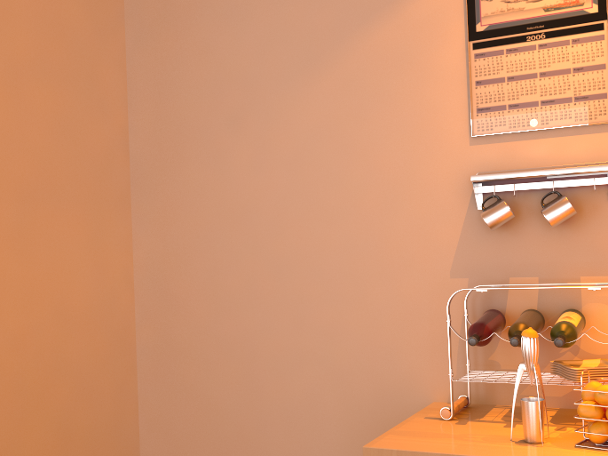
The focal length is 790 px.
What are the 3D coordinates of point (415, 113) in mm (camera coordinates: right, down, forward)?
(366, -375, 2591)

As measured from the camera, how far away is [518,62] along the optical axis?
2.44m

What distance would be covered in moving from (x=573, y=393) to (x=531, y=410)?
47 centimetres

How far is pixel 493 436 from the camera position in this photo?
2052mm

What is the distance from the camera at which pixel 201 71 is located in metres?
2.96

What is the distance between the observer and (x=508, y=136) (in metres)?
2.46

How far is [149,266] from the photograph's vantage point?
3.05m

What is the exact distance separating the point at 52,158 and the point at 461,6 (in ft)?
4.79

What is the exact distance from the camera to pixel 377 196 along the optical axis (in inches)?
104

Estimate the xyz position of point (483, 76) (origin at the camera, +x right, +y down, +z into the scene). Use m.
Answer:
(0.56, -0.48, 2.49)

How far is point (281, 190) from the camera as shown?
2.80m

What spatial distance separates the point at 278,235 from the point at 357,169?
376 mm

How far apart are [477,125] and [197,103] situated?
1066mm

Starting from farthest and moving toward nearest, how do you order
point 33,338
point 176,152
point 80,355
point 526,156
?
point 176,152 > point 80,355 > point 33,338 > point 526,156

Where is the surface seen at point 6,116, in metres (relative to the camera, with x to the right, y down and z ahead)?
(-0.96, -0.36, 2.55)

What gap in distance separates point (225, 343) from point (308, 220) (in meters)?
0.56

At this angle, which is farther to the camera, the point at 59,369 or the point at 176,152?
the point at 176,152

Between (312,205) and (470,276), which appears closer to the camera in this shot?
(470,276)

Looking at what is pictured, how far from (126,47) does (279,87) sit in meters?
0.72

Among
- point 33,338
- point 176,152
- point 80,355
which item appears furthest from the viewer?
point 176,152

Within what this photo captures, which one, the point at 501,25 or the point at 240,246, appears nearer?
the point at 501,25

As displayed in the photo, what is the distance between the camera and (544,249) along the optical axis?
2.40m

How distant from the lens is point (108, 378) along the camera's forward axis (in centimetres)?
292
